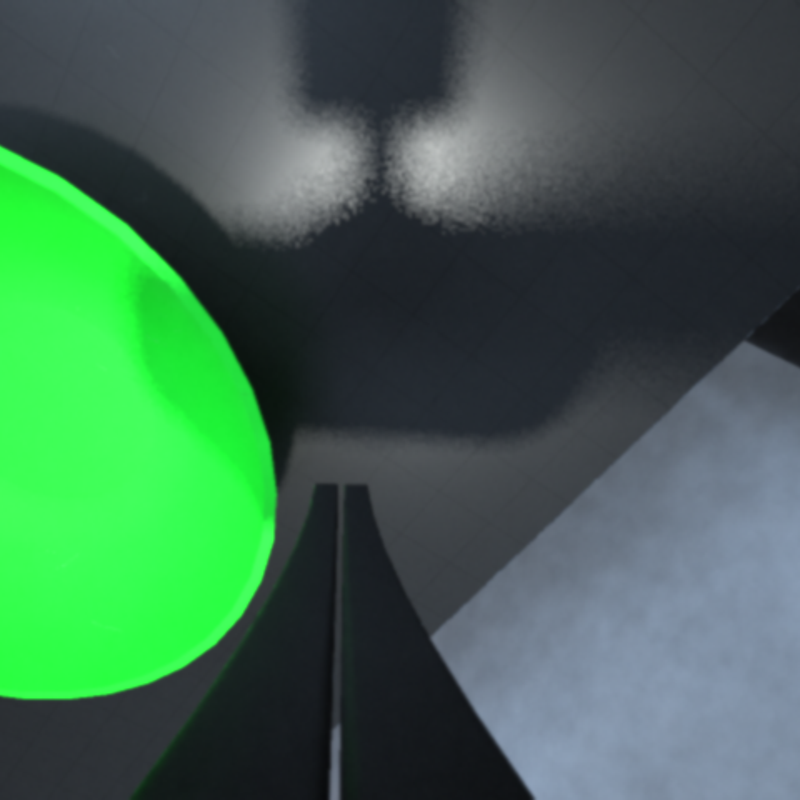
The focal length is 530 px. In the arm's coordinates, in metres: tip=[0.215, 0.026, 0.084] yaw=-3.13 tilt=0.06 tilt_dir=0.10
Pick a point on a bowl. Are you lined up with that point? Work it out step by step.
Bowl: at (22, 427)
Where the gripper would land: (356, 389)
Offset right in the picture ≈ -0.111 m
Offset up in the picture ≈ -0.018 m
Picture right, in the arm's axes = (cos(yaw), sin(yaw)) = (cos(-3.13), sin(-3.13)) = (-1.000, -0.012)
Picture up, in the arm's axes = (-sin(yaw), cos(yaw)) = (0.012, -1.000)
Move = offset right × picture right + offset up × picture up = -0.111 × (-1.000, -0.012) + (-0.018) × (0.012, -1.000) = (0.111, 0.019) m
Target = tip + move = (0.215, 0.026) + (0.111, 0.019) = (0.326, 0.045) m
Distance to move = √(0.111² + 0.019²) = 0.113 m
Lined up (within 0.02 m)? 0.113 ≥ 0.02, so no
